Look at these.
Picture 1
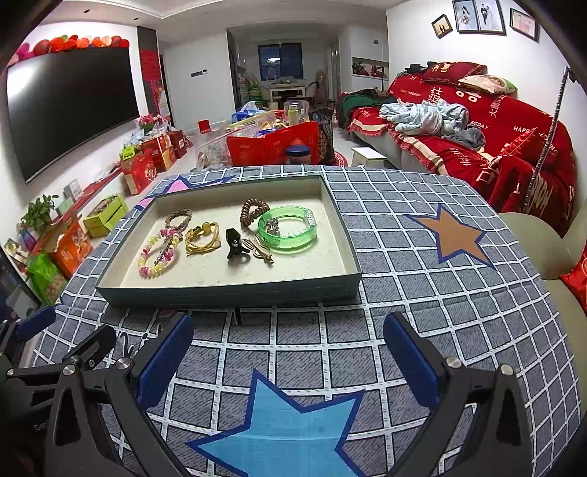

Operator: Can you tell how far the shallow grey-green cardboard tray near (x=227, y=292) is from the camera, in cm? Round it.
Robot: The shallow grey-green cardboard tray near (x=227, y=292) sits about 19 cm away.
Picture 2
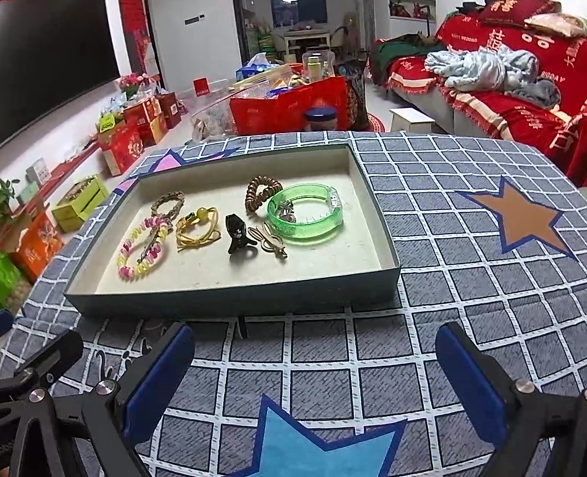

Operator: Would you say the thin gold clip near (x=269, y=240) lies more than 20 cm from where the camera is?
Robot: Yes.
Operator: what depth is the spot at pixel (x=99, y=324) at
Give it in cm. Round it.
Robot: Close to 21 cm.
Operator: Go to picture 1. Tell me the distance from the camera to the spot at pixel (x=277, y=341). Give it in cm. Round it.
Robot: Roughly 18 cm.
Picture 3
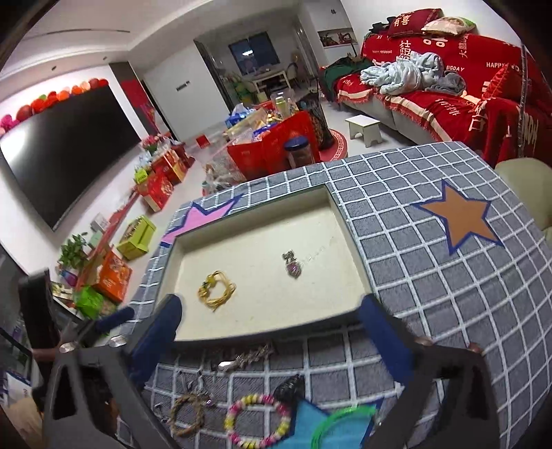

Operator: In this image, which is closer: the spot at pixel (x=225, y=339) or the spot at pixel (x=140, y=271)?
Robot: The nearer one is the spot at pixel (x=225, y=339).
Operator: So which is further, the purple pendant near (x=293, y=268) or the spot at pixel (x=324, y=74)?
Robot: The spot at pixel (x=324, y=74) is more distant.
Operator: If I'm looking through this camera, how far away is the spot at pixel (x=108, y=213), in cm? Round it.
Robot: That's 176 cm.
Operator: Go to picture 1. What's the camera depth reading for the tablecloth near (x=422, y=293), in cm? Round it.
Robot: Roughly 20 cm from the viewpoint.
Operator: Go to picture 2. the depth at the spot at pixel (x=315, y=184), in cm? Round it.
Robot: Its depth is about 30 cm.
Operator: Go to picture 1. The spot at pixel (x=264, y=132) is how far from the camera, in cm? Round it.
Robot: About 91 cm.
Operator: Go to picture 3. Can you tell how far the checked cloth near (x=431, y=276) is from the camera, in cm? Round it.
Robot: Roughly 19 cm from the viewpoint.
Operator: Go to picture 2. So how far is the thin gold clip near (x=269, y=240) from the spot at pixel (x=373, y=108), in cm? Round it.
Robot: I'd say 243 cm.
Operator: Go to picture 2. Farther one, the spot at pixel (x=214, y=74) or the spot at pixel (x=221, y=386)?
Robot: The spot at pixel (x=214, y=74) lies farther out.
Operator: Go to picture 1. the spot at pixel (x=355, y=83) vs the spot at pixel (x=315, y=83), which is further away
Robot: Looks like the spot at pixel (x=315, y=83).
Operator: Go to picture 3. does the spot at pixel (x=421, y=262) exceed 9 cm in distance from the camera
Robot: Yes.
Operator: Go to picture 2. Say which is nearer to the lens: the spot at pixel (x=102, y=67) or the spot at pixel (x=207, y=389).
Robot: Closer: the spot at pixel (x=207, y=389)
